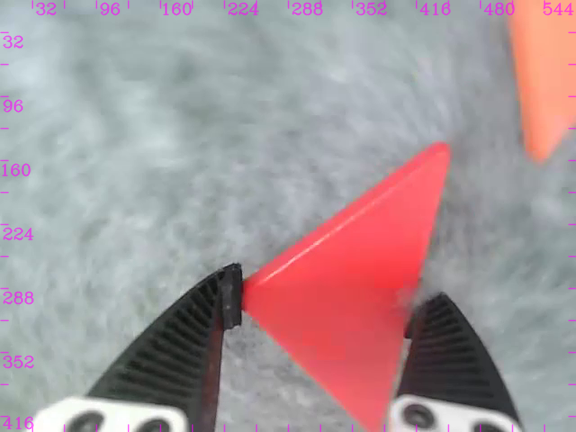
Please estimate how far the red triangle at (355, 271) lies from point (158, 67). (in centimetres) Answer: About 7.8 cm.
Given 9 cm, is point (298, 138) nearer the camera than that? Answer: No.
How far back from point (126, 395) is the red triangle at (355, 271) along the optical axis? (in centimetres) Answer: About 3.8 cm.
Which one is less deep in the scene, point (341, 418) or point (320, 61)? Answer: Point (320, 61).
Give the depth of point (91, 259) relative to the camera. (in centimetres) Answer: About 14.2 cm.
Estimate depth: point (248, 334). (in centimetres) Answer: About 15.6 cm.
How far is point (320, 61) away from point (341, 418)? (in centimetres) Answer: About 14.4 cm.
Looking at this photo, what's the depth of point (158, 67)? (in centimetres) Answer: About 11.1 cm.
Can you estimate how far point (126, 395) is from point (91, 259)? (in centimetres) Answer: About 7.6 cm.
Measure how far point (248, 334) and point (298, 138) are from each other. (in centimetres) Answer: About 7.9 cm.
